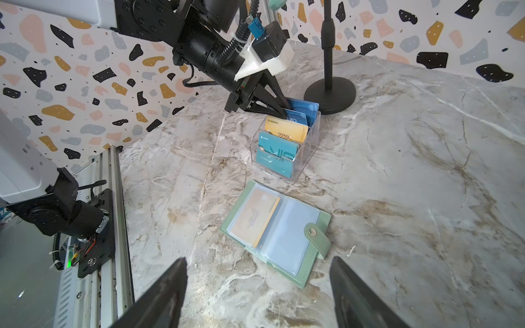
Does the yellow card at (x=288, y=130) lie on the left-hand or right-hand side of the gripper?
right
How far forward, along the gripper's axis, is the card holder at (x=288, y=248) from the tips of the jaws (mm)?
122 millimetres
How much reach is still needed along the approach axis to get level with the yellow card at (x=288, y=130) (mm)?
266 millimetres
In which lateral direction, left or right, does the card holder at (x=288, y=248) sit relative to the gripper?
right
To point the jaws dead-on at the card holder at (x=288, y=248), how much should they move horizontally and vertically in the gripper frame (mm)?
right by 46 millimetres / down by 137 millimetres
